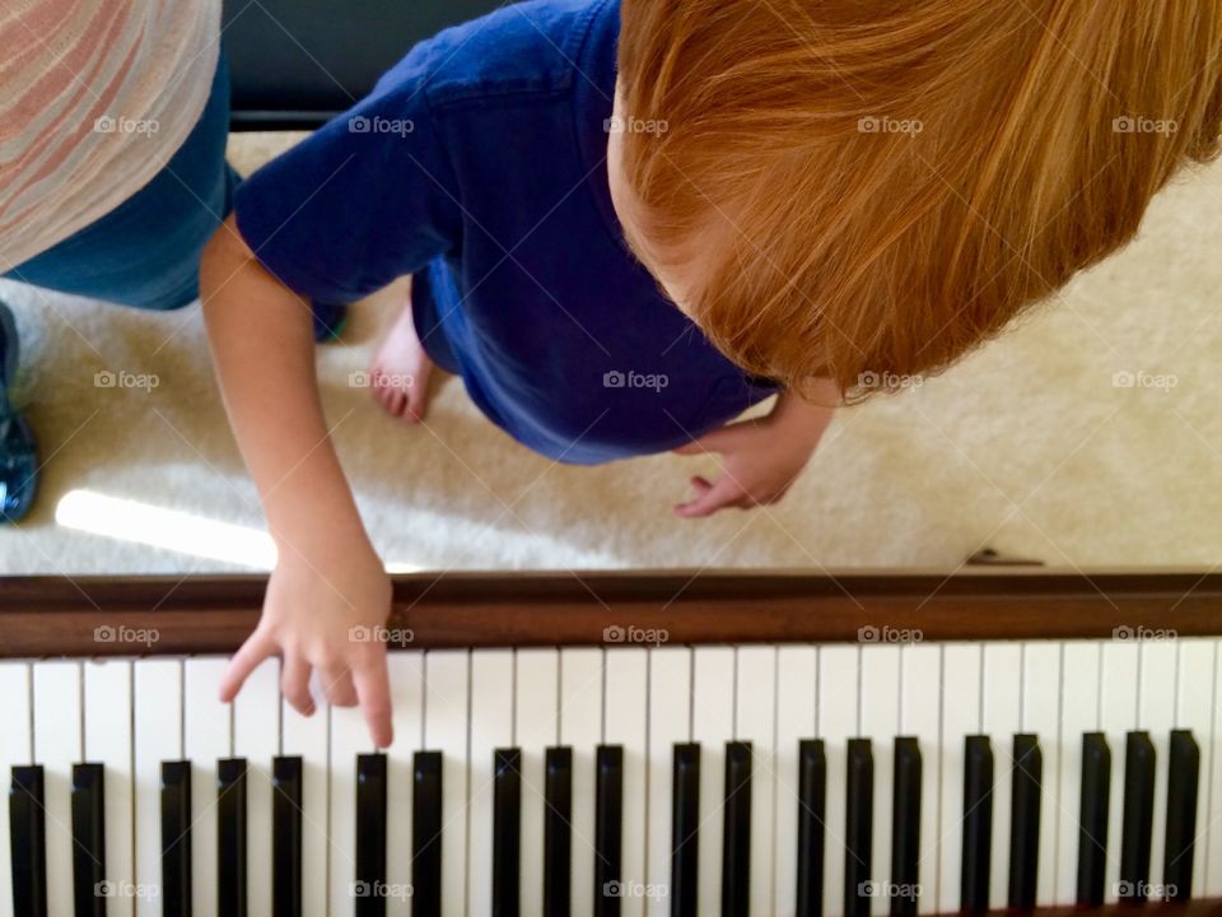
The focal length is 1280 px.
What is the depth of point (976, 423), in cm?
102.0
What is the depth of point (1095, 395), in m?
1.026
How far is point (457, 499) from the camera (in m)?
0.994
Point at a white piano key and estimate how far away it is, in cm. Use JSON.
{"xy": [1050, 750], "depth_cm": 69.7}
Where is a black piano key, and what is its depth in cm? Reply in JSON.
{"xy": [1181, 814], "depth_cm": 70.4}
